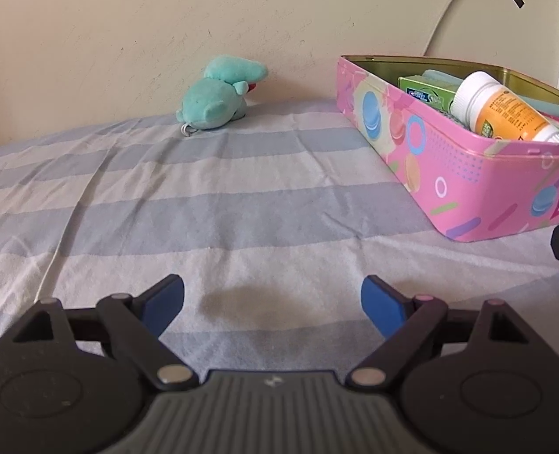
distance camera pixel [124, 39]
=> ~14.2 in.
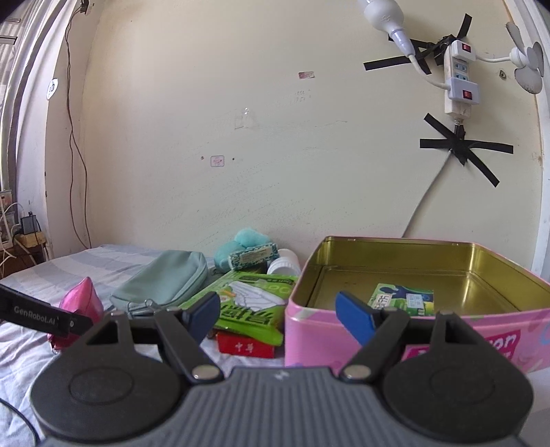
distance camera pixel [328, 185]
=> ~18.8 in.
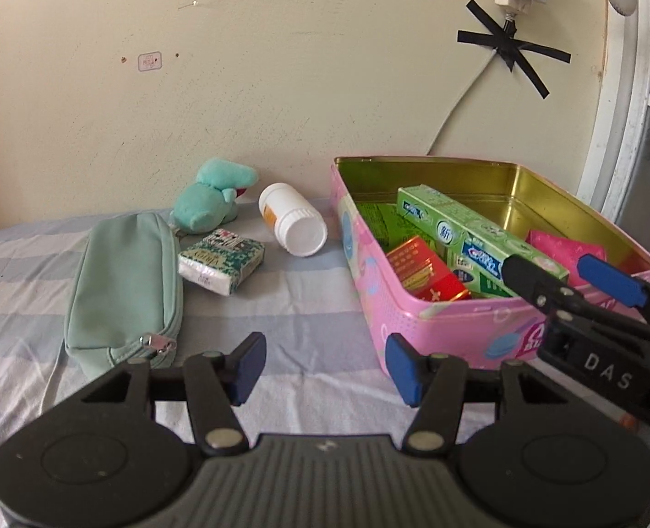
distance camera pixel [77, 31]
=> ~11.3 in.
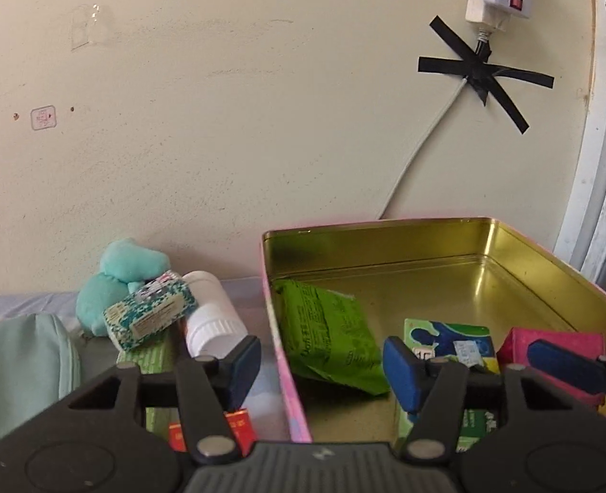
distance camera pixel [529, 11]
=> ~10.8 in.
